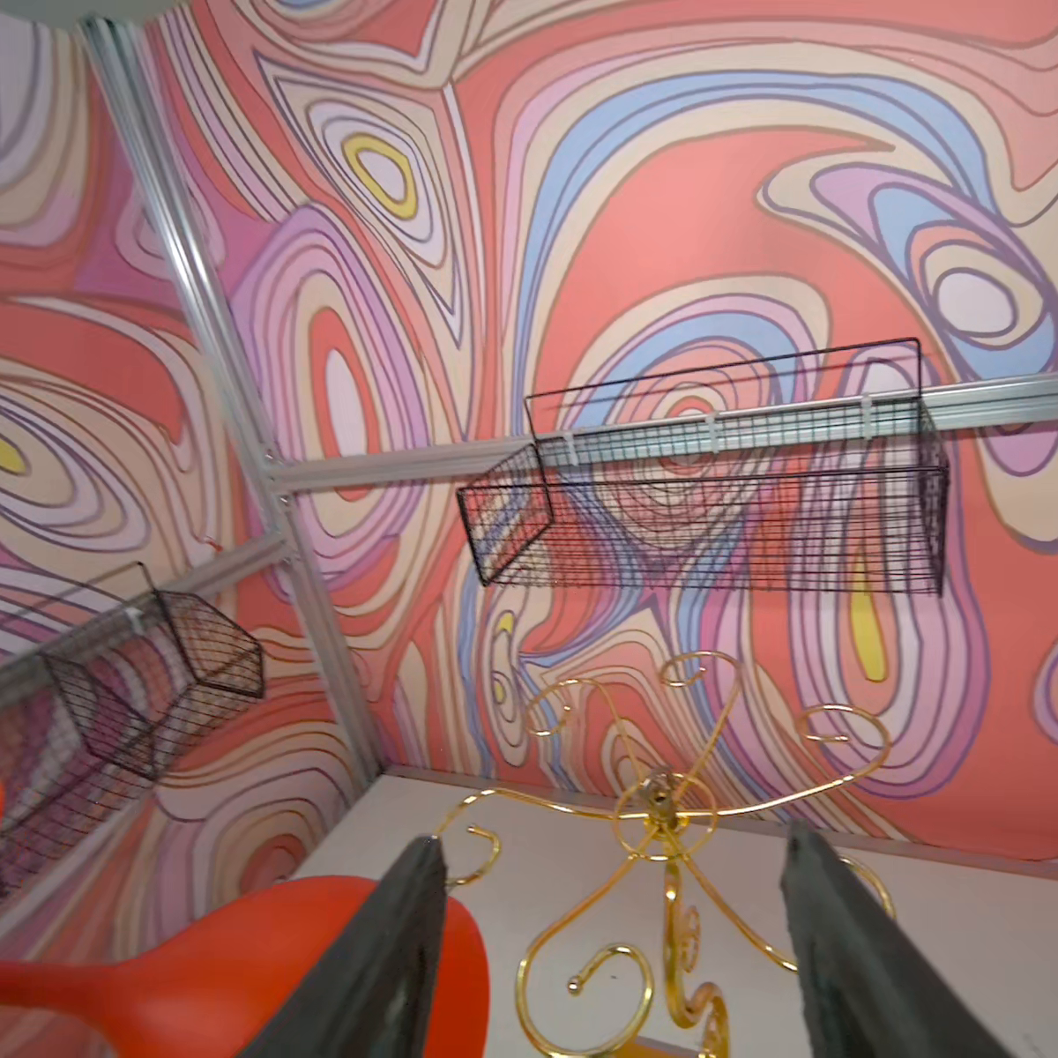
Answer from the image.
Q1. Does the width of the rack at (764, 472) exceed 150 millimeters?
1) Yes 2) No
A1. 1)

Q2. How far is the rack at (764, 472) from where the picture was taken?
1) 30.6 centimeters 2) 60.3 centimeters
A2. 2)

